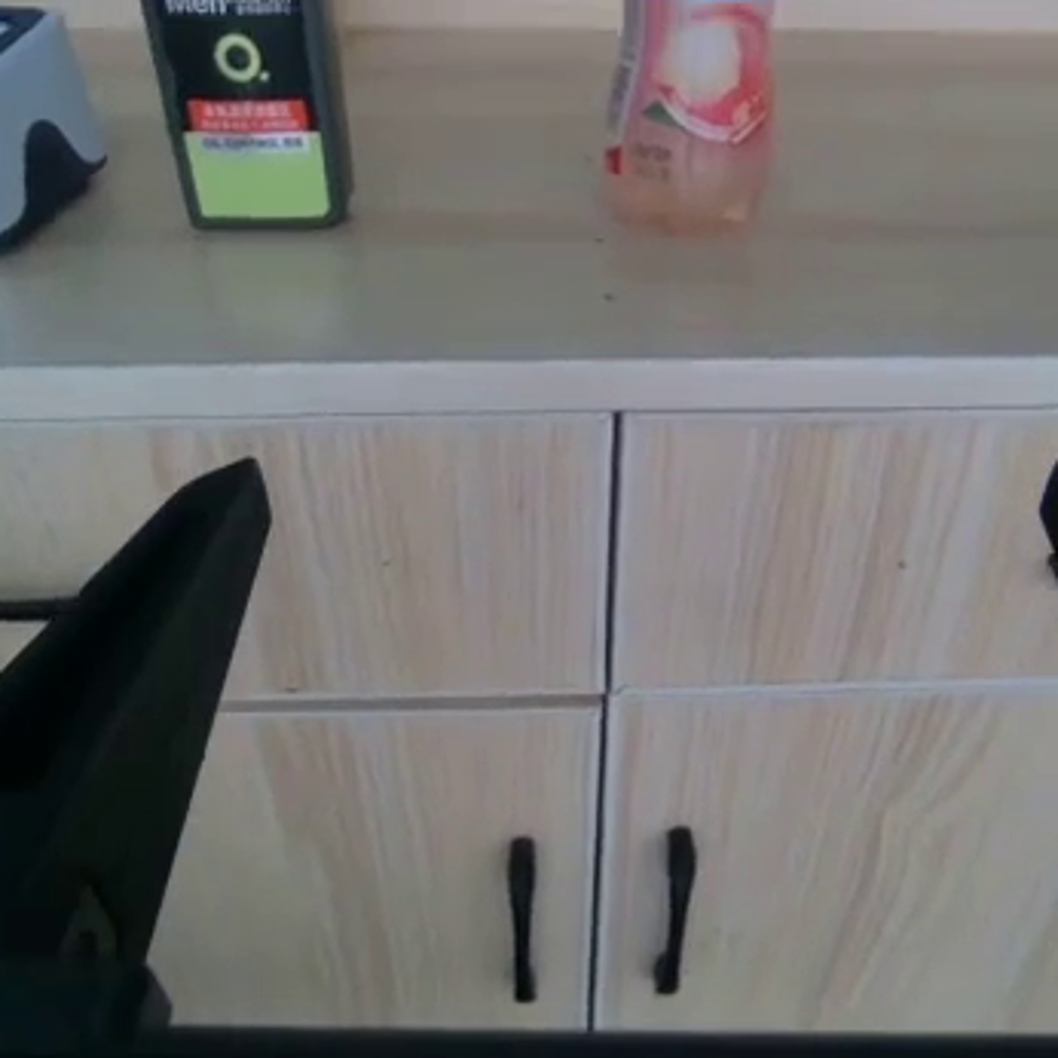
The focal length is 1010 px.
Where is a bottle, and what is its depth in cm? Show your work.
Pixel: (692, 102)
Endpoints: (611, 103), (773, 106)
Span in the image = sqrt((773 - 611)^2 + (106 - 103)^2) = 162 px
Real span: about 5.9 cm
Distance from the camera = focal length * real span / span in the image = 1010 * 5.9 / 162 = 36.8 cm
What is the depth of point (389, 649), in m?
0.381
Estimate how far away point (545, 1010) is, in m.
0.571
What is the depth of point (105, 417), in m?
0.312
